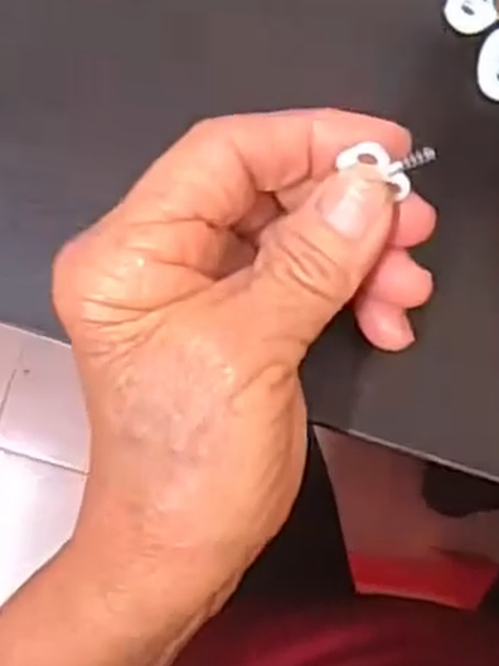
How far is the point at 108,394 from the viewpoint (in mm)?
201

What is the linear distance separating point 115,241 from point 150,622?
90mm

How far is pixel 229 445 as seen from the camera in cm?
19.7

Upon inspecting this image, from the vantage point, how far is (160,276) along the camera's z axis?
19.9cm

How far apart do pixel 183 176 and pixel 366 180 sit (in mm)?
42

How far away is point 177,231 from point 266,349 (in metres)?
0.033

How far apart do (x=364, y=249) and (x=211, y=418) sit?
5.4cm

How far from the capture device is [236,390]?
0.195 metres

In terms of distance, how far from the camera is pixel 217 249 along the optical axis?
0.214 meters

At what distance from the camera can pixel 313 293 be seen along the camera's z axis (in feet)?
0.677

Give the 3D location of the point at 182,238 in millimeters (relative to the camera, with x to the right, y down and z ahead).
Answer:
(-15, -21, 199)

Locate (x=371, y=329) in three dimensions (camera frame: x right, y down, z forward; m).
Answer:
(0.033, -0.001, 0.242)

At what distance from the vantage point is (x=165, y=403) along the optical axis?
0.198m

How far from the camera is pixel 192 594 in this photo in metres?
0.215

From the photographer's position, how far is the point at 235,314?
19.6cm

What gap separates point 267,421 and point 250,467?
0.011m

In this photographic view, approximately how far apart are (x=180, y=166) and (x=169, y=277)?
2.6 cm

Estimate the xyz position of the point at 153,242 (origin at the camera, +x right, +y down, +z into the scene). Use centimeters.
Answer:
(-2.1, -2.0, 19.8)
